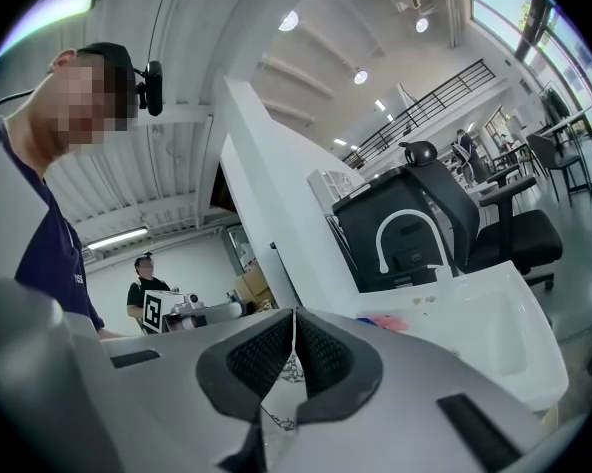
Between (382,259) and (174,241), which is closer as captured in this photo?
(382,259)

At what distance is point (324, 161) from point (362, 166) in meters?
3.15

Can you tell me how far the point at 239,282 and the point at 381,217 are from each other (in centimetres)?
151.0

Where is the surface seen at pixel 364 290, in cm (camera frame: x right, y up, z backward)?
(44.5, -35.1, -90.9)

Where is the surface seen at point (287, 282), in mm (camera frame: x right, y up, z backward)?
(-83, -453, -1456)

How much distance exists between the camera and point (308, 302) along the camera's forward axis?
73.0cm

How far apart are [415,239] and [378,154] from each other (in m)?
5.63

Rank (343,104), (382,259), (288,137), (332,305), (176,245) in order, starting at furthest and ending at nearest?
1. (343,104)
2. (176,245)
3. (288,137)
4. (332,305)
5. (382,259)

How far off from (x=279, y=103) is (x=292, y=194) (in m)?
5.71

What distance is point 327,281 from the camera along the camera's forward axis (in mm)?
675

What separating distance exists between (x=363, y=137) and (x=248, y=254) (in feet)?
19.02

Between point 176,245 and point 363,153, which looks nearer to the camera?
point 176,245

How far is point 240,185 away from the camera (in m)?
1.62

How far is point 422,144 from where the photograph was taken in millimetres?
663

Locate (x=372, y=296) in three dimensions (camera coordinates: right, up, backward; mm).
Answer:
(363, -285, -650)

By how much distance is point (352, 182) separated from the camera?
294.4 cm

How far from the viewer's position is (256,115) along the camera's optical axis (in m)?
0.79

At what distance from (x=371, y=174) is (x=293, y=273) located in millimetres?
5400

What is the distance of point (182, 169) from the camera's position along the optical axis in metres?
1.77

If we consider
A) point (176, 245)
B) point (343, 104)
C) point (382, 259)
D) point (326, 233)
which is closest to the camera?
point (382, 259)

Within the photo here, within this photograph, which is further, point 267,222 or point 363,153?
point 363,153

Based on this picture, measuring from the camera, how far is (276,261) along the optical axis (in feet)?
4.90

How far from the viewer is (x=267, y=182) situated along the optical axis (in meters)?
0.71
